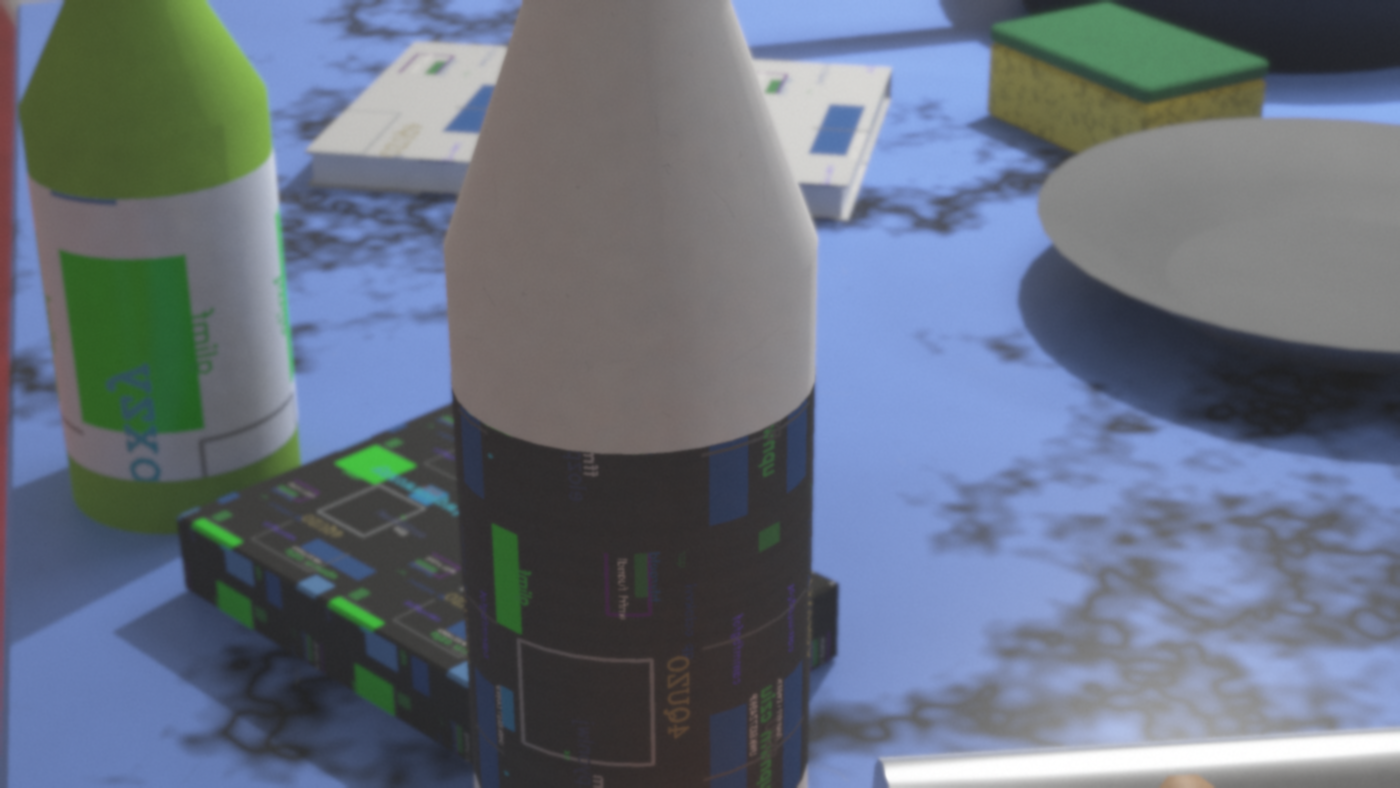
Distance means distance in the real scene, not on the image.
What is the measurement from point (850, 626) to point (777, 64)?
0.38 meters

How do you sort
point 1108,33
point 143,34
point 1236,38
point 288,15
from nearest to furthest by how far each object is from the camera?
point 143,34 → point 1108,33 → point 1236,38 → point 288,15

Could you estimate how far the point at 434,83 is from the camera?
835mm

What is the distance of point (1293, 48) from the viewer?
0.87 metres

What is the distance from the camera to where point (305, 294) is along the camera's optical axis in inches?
27.32

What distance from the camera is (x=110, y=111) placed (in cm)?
51.6

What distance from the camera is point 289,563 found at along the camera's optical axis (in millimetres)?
508

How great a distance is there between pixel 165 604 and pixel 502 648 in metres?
0.18

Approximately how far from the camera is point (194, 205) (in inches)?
20.76

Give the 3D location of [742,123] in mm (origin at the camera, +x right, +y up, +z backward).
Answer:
(6, 41, -344)

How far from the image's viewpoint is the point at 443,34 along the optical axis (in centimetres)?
93.3

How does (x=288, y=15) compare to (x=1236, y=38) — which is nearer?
(x=1236, y=38)

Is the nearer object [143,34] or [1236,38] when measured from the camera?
[143,34]

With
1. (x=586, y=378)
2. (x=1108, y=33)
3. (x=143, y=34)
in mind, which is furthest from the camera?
(x=1108, y=33)

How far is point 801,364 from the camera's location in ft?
1.19

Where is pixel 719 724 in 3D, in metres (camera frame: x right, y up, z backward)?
(0.003, -0.054, -0.375)

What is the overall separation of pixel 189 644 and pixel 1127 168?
0.36 m

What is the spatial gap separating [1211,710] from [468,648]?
0.18m

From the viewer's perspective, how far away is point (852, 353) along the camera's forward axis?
0.65 metres

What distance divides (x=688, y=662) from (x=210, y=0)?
0.68m

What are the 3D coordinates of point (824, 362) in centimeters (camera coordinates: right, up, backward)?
(3.5, 0.9, -64.8)

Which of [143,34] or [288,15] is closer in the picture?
[143,34]

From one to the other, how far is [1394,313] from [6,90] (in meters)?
3.01
